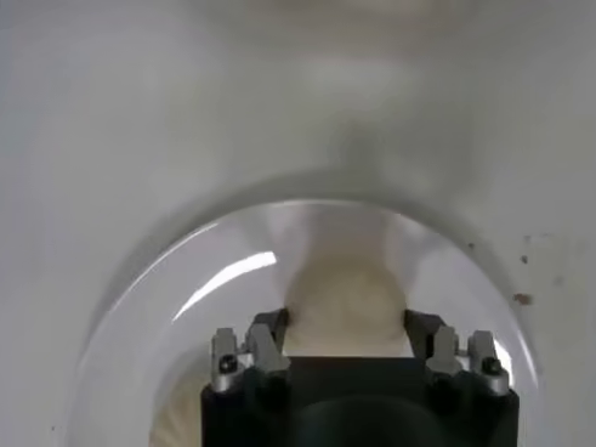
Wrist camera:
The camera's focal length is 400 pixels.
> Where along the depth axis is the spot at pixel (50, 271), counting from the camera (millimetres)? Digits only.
279
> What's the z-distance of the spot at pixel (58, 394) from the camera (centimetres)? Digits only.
27
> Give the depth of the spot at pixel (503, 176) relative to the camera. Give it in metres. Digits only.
0.29
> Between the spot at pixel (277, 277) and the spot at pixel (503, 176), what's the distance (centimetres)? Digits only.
18
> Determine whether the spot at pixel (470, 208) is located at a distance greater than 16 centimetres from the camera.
yep
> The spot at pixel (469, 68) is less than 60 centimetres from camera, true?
yep
